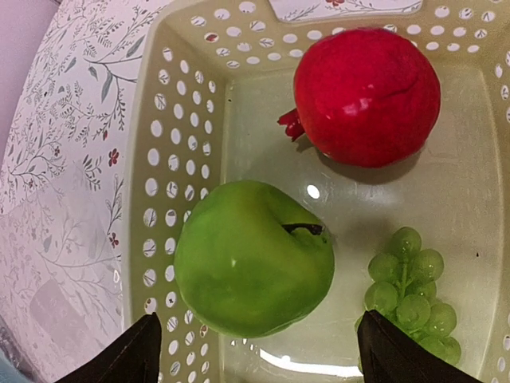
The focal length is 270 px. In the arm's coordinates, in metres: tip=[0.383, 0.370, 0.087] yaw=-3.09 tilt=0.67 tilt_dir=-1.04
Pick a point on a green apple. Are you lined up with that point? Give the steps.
Green apple: pixel (256, 255)
Going straight down, the gripper lands at: (266, 323)
Gap right in the image ≈ -0.001 m
Gap up in the image ≈ 0.029 m
Image right, in the arm's axes = (cos(yaw), sin(yaw)) = (cos(-3.09), sin(-3.09)) = (-0.999, -0.052)
Image up, in the arm's axes = (-sin(yaw), cos(yaw)) = (0.052, -0.999)
Move = gap right · image right + gap up · image up = -0.001 · (-0.999, -0.052) + 0.029 · (0.052, -0.999) = (0.003, -0.029) m
New position = tip + move = (0.383, 0.370) + (0.003, -0.029) = (0.386, 0.341) m
Length of the move = √(0.003² + (-0.029)²) = 0.029 m
Lined up (within 0.02 m)? 0.029 ≥ 0.02, so no
